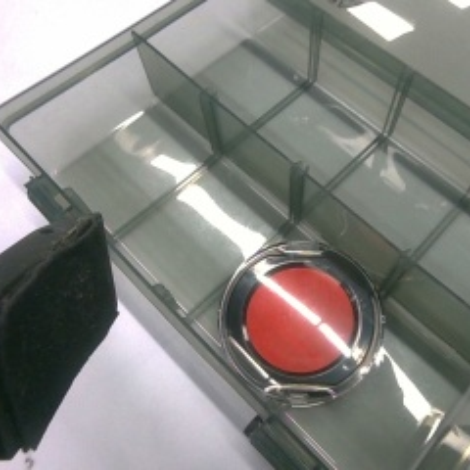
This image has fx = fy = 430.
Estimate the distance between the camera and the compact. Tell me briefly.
The compact appears at a camera distance of 6 inches.

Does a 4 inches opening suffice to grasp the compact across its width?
yes

